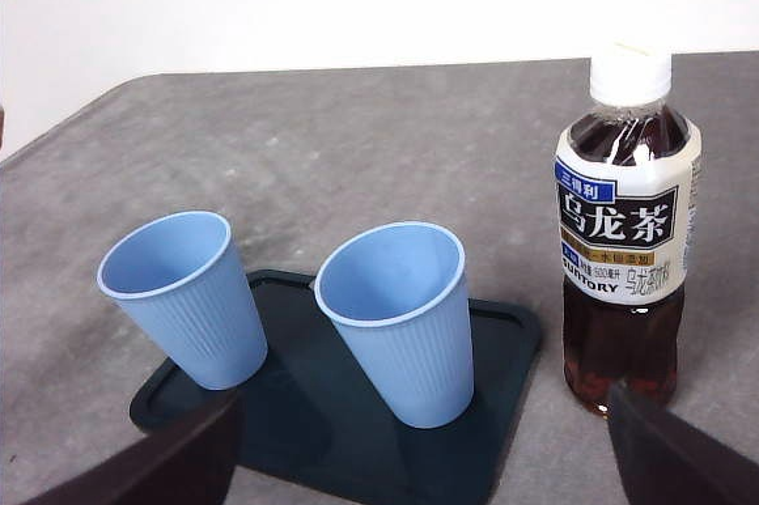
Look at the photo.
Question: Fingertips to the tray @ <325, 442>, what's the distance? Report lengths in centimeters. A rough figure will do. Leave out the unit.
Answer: 26

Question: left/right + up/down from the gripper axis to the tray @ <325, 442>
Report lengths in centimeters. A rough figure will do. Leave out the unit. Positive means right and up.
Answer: [-6, -16]

